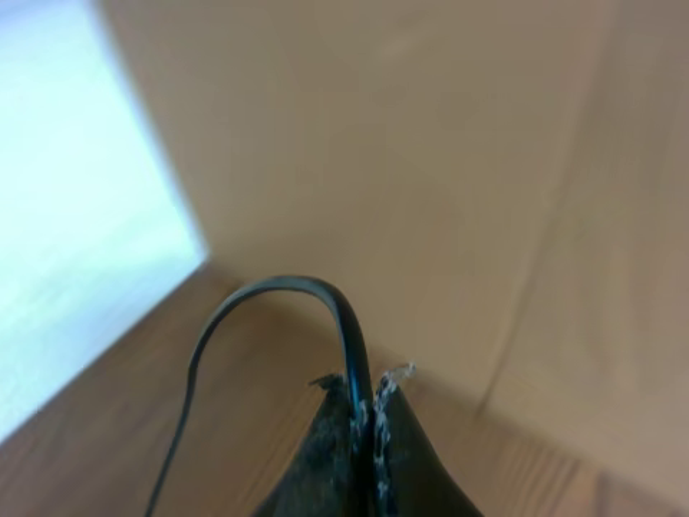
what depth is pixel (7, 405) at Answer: 19.3 inches.
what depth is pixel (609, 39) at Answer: 8.4 inches.
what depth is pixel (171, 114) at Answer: 18.4 inches.
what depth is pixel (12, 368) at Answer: 18.9 inches.
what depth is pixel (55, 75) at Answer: 16.2 inches.
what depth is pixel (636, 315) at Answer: 12.4 inches.
